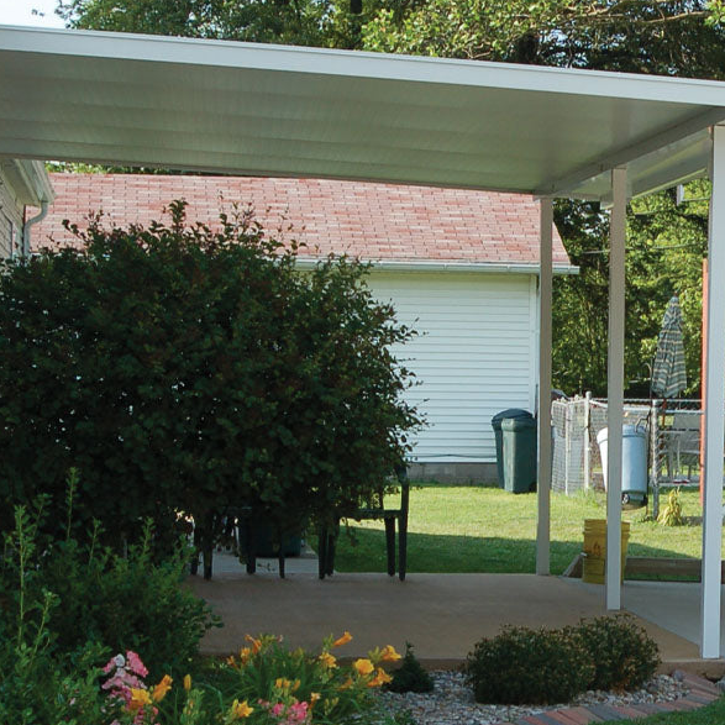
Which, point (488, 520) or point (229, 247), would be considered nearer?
point (229, 247)

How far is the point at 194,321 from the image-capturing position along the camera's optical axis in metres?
6.43

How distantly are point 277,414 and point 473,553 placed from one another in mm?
5972

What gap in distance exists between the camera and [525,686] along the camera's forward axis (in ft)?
19.4

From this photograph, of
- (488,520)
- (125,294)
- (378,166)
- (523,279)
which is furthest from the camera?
(523,279)

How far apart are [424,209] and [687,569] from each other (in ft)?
37.7

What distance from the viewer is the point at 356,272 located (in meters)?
7.42

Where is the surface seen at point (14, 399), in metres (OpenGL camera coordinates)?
(-1.72, -0.18, -6.20)

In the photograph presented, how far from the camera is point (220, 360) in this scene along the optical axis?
20.7 ft

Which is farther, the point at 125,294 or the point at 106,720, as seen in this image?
the point at 125,294

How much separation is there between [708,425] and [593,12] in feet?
37.1

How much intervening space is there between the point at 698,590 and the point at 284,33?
1829cm

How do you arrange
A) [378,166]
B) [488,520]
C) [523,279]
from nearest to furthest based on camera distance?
[378,166] → [488,520] → [523,279]

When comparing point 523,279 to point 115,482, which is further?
point 523,279

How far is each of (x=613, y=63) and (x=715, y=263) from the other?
683 inches

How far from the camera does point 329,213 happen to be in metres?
20.5

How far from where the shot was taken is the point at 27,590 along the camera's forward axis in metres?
4.28

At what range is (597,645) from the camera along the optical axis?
6.26 metres

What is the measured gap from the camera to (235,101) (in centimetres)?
721

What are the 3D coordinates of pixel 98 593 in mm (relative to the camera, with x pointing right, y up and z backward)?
(-936, -818, -4454)

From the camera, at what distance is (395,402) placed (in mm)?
7183

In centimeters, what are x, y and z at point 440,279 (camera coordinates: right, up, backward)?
(121, 128, -1944)

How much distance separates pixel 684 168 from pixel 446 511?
745 centimetres
